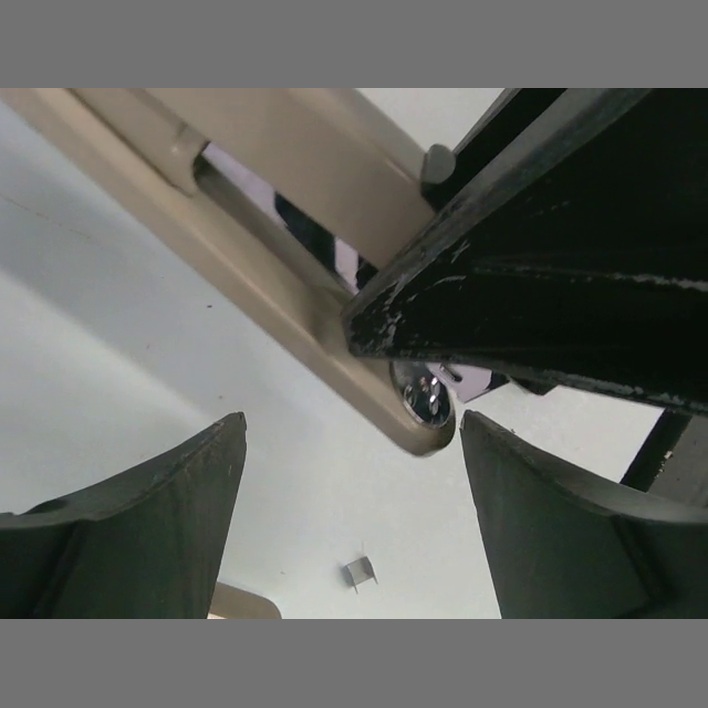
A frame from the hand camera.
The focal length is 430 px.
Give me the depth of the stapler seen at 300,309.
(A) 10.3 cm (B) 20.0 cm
(A) 10.3 cm
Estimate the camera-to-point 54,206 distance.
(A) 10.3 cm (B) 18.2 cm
(B) 18.2 cm
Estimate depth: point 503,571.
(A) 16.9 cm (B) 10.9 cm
(B) 10.9 cm
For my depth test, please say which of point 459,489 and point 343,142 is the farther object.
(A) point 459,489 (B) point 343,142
(A) point 459,489
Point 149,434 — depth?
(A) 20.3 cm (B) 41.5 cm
(A) 20.3 cm
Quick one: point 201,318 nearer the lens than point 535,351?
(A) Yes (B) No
(B) No
